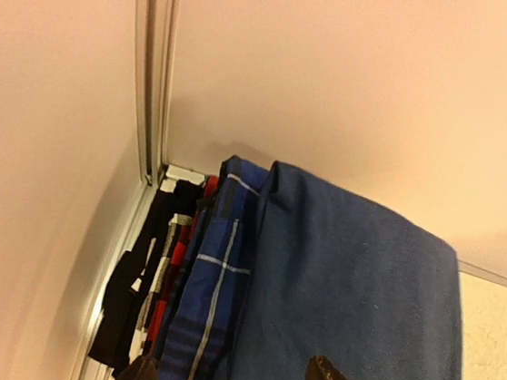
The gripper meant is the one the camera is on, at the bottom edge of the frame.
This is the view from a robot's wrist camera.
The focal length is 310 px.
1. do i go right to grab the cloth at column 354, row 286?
yes
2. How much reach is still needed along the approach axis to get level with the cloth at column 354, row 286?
0.10m
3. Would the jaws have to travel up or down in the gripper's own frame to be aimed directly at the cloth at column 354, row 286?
down
